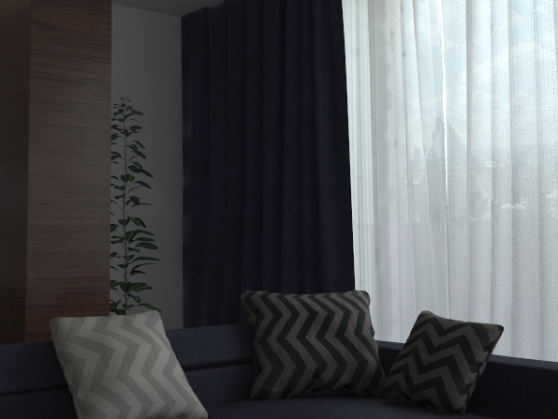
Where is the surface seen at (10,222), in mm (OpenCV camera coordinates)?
(-1338, 66, 4074)

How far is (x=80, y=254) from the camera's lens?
4.11 metres

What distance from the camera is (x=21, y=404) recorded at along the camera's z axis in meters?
2.85

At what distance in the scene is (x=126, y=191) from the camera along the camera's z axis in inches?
216

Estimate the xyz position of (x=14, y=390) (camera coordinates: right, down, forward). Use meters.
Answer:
(-0.91, 0.62, 2.85)

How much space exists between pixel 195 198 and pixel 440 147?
2016mm

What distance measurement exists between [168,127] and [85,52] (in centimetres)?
160

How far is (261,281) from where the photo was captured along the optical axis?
520 cm

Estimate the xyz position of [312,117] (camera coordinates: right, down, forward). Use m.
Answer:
(0.19, -0.54, 4.86)

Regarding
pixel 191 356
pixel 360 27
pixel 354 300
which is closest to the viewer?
pixel 191 356

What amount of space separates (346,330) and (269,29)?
89.4 inches

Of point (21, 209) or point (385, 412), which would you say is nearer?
point (385, 412)

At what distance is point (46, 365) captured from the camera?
9.67ft

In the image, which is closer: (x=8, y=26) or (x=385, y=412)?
(x=385, y=412)

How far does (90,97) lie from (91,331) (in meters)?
1.61

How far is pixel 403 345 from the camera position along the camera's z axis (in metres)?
3.62

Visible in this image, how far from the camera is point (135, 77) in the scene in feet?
18.2

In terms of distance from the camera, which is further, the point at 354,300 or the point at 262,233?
the point at 262,233

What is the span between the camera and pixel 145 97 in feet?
18.4

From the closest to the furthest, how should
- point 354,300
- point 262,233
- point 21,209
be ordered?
point 354,300 < point 21,209 < point 262,233

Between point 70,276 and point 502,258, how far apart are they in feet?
6.84

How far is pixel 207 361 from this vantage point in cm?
340

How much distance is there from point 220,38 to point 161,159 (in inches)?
36.4
